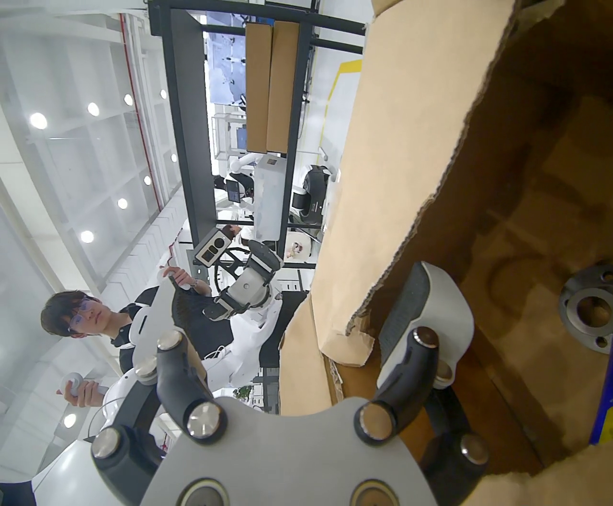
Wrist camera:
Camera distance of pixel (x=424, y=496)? 4.5 centimeters
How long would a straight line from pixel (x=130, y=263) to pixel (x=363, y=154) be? 465.6 centimeters
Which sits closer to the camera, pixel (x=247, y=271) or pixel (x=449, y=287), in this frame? pixel (x=449, y=287)
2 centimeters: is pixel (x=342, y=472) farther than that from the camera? yes
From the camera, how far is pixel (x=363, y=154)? 13.1 centimeters
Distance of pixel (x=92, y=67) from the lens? 315.9 centimeters
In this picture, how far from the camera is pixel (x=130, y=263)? 378.4 centimeters
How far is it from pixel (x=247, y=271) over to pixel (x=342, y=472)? 33.0 centimeters
